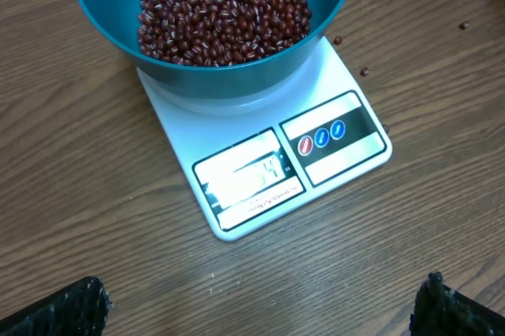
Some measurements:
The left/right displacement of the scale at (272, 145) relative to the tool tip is 5 millimetres right.
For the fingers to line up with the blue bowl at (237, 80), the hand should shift 16 millimetres left.
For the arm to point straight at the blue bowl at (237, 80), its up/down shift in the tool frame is 42 millimetres up.
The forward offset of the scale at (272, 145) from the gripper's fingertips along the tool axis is 161 millimetres.
